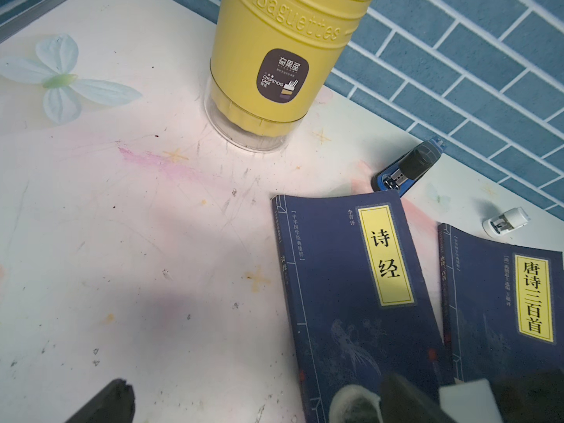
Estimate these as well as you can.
The difference in camera distance, the surface at column 382, row 242 minus the surface at column 152, row 339, is 10 centimetres.
Looking through the camera, the surface at column 47, row 282 is about 16 centimetres away.
Relative to the camera, the surface at column 89, row 291 sits at a depth of 16 centimetres.
Taking depth into account, the surface at column 321, row 122 and the surface at column 47, row 282 are 34 centimetres apart.
From the surface at column 382, row 242 to the surface at column 139, row 203 it is 23 centimetres.
The z-distance from the camera to the surface at column 321, row 122 is 37 centimetres.
Looking at the surface at column 101, row 244 and the surface at column 139, row 203, what sits nearer the lens is the surface at column 101, row 244.
